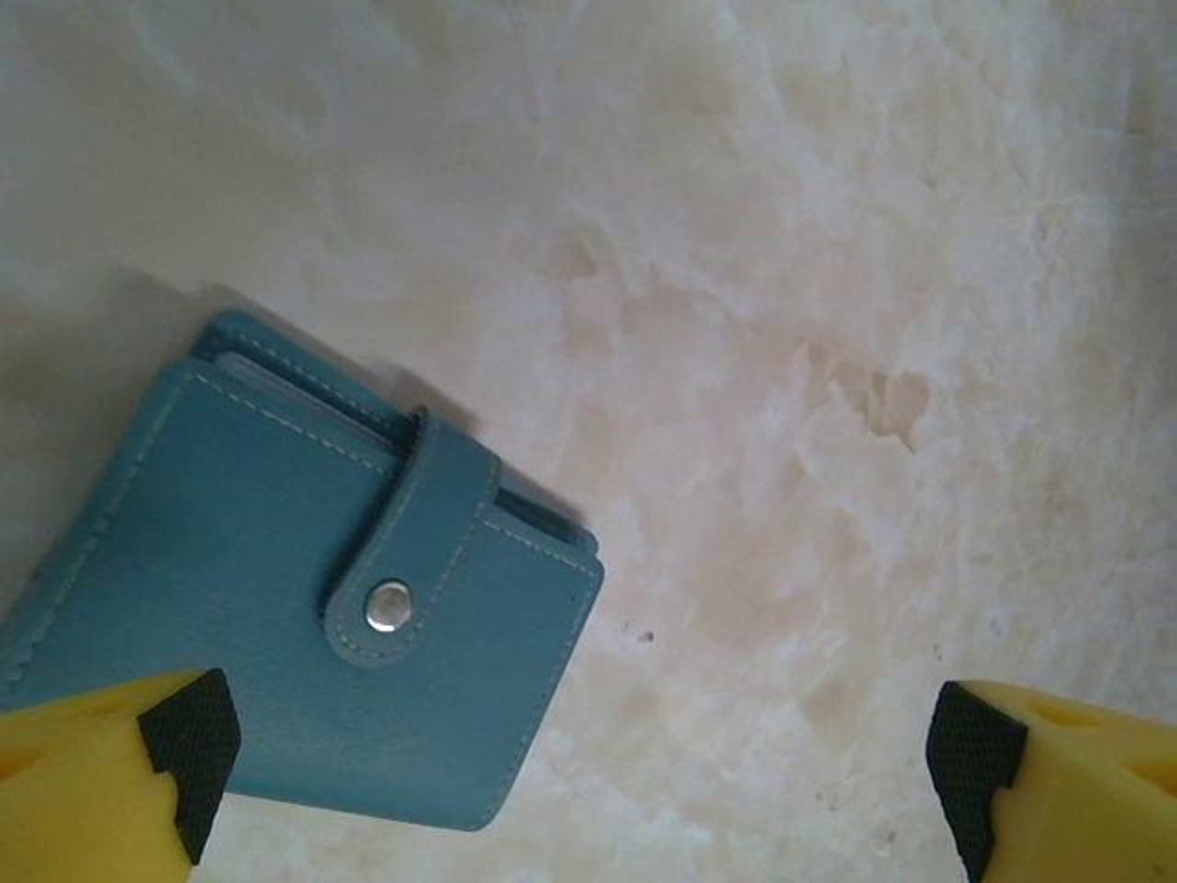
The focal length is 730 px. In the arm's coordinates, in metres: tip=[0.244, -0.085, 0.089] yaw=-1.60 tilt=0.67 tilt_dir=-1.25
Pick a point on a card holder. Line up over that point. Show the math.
Card holder: pixel (311, 606)
Going straight down, the gripper lands at: (401, 565)
Error right in the image ~ -0.016 m
Error up in the image ~ -0.005 m
Image right, in the arm's axes = (cos(yaw), sin(yaw)) = (cos(-1.60), sin(-1.60)) = (-0.029, -1.000)
Image up, in the arm's axes = (-sin(yaw), cos(yaw)) = (1.000, -0.029)
Move = error right * image right + error up * image up = -0.016 * (-0.029, -1.000) + (-0.005) * (1.000, -0.029) = (-0.005, 0.016) m
Target = tip + move = (0.244, -0.085) + (-0.005, 0.016) = (0.239, -0.069) m
Length of the move = sqrt((-0.005)**2 + 0.016**2) = 0.017 m
Already lined up (within 0.02 m)? 0.017 < 0.02, so yes
